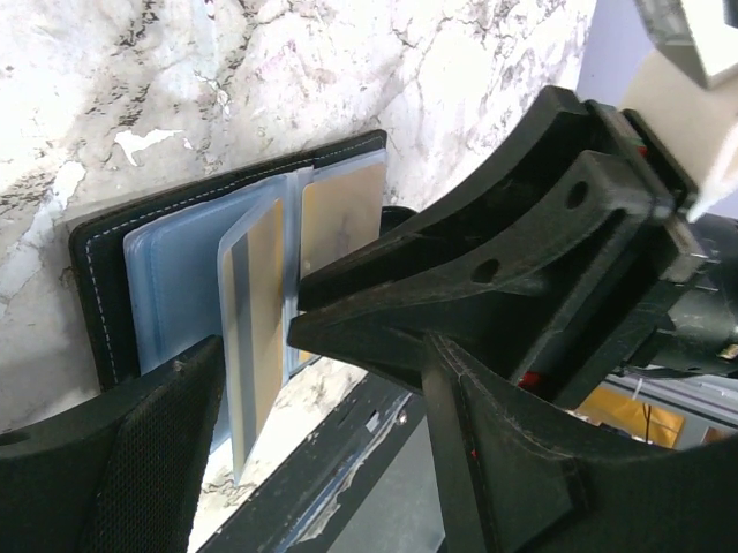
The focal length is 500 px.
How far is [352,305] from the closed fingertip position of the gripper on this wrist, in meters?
0.028

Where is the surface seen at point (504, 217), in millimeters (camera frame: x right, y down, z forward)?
(47, -21, 178)

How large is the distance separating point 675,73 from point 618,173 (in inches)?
1.52

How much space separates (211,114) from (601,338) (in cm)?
13.4

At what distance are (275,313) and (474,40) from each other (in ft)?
0.729

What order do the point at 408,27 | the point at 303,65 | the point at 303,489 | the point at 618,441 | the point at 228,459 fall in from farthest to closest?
the point at 303,489
the point at 408,27
the point at 228,459
the point at 303,65
the point at 618,441

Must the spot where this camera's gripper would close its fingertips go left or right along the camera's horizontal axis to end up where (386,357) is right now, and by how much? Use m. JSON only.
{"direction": "right", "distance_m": 0.020}

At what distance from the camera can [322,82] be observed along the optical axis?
0.191 metres

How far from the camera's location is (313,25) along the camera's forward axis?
0.581 ft

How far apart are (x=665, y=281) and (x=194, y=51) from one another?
141 mm

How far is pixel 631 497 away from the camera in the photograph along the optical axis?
4.9 cm

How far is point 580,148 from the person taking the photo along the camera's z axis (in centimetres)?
16.3

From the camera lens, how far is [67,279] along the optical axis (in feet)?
0.407

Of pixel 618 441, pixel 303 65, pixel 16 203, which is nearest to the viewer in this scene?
pixel 618 441

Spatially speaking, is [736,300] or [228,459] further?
[228,459]

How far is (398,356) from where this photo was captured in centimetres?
18.4

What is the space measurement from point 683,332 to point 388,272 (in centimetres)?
9.8

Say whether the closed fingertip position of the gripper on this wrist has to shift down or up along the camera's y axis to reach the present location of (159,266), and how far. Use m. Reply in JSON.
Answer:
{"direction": "up", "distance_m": 0.023}

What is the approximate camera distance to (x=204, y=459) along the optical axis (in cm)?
12.3

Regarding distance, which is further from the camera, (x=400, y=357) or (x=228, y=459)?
(x=228, y=459)

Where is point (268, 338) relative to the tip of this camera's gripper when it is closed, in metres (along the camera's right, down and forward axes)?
(-0.024, 0.002, 0.035)

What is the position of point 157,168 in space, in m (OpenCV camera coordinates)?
(-0.060, -0.030, 0.138)

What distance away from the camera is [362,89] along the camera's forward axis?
0.217 meters

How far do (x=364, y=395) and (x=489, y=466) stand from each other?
246 millimetres

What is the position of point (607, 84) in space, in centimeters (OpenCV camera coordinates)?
(29.7, -24.0, 63.6)

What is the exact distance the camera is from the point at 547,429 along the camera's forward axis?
0.079 meters

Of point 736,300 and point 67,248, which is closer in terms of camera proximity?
point 67,248
